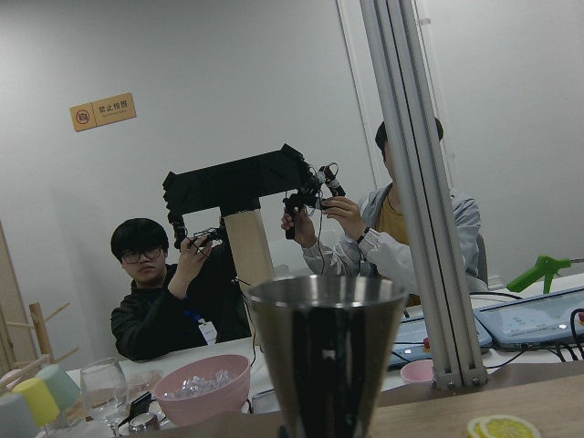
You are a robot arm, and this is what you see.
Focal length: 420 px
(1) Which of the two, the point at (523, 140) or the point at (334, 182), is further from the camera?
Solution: The point at (523, 140)
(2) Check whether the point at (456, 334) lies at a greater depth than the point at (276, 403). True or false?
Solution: False
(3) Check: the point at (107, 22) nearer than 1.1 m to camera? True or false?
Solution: False
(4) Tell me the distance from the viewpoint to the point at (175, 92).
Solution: 2.53 m
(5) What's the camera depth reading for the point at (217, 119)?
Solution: 2.52 m
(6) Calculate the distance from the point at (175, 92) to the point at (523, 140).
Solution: 2.02 m
